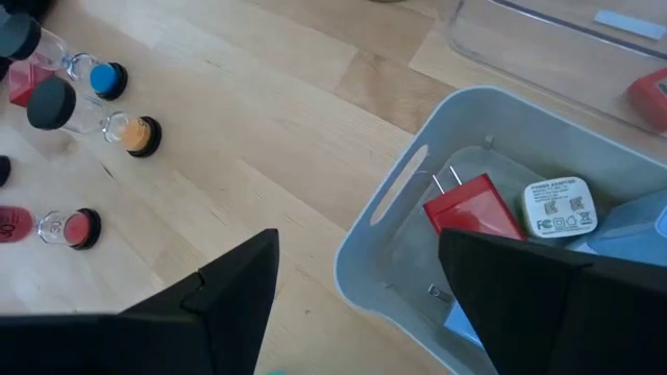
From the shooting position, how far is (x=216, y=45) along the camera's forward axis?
356mm

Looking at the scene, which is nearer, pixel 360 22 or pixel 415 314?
pixel 415 314

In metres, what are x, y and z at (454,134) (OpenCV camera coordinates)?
(0.081, -0.034, 0.222)

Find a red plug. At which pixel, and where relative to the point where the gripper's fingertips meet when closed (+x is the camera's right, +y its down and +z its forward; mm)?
[474, 208], offset (79, -5, 103)

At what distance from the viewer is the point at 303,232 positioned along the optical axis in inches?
11.18

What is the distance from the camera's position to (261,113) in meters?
0.321

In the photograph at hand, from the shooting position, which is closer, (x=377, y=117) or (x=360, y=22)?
(x=377, y=117)

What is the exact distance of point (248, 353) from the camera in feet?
0.253

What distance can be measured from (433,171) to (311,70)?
148 mm

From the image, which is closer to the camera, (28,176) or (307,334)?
(307,334)

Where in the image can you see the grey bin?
(391, 203)

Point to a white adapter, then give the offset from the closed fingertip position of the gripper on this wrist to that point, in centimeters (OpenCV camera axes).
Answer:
(558, 206), offset (11.5, -0.7, 7.8)

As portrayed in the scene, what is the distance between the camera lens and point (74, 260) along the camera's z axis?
1.225 ft

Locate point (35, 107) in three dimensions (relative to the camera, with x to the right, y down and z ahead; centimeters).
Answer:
(-24.7, -6.6, 27.8)

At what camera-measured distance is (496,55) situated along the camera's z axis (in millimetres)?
255

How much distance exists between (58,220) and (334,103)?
0.354m

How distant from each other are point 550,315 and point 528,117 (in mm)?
142

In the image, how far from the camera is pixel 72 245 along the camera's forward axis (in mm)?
363

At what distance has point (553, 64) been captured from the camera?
9.43 inches

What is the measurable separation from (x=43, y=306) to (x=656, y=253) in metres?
0.535
